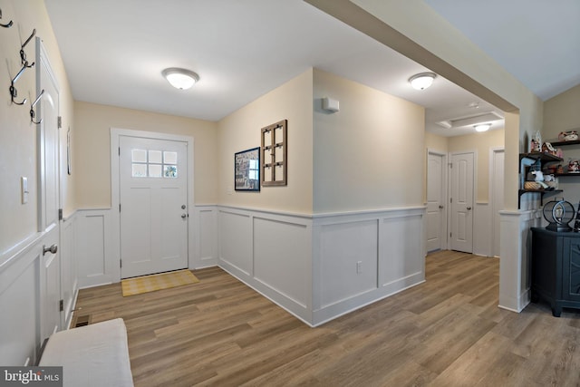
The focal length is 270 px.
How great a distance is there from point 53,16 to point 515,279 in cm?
461

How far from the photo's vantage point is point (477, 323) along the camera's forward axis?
2561mm

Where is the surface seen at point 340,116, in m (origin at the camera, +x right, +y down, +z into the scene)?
(0.51, -0.79, 2.73)

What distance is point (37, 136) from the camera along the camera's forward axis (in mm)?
1479

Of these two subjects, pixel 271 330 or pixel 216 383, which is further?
pixel 271 330

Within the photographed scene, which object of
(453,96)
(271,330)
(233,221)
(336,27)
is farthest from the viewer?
(233,221)

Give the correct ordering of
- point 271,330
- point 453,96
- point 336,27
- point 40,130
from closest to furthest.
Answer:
point 40,130 < point 336,27 < point 271,330 < point 453,96

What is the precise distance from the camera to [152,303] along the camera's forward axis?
304 centimetres

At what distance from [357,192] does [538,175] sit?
6.52 ft

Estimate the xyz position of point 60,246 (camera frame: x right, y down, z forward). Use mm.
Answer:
(-1853, 424, 2156)

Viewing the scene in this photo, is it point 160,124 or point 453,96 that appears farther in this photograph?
point 160,124

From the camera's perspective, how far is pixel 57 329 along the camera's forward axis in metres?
2.06

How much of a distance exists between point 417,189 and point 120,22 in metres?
3.58

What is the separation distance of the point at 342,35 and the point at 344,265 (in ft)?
6.85

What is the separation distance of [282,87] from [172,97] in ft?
4.86

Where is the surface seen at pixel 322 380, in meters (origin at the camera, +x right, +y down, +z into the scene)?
(0.22, 1.26, 1.80)

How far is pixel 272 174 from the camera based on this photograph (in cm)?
306

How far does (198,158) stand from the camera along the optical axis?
173 inches

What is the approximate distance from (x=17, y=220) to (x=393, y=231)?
128 inches

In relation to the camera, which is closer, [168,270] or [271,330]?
[271,330]

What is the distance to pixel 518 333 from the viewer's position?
2.38 metres

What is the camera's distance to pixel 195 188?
172 inches

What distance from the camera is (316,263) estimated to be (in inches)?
99.9
